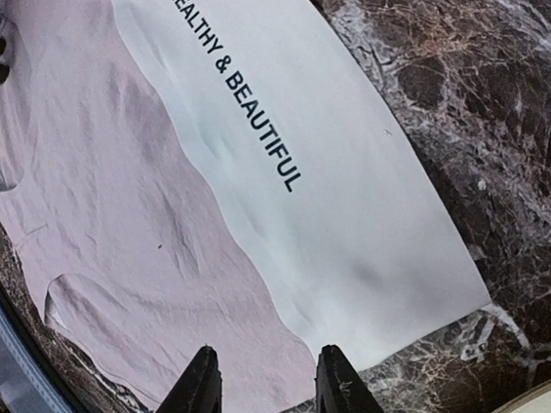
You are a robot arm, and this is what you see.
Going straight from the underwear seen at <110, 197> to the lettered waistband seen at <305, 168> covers 10.7cm.
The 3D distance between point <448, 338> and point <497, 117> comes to 8.2cm.
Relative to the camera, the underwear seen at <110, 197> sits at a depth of 16.1cm.
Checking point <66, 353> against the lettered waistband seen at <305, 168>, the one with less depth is the lettered waistband seen at <305, 168>.
